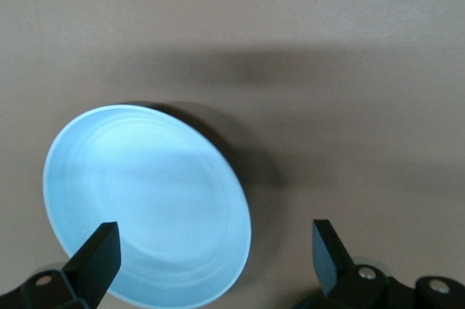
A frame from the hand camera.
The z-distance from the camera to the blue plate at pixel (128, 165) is 0.303 m.
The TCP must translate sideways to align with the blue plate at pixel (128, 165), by 0.090 m to the left.
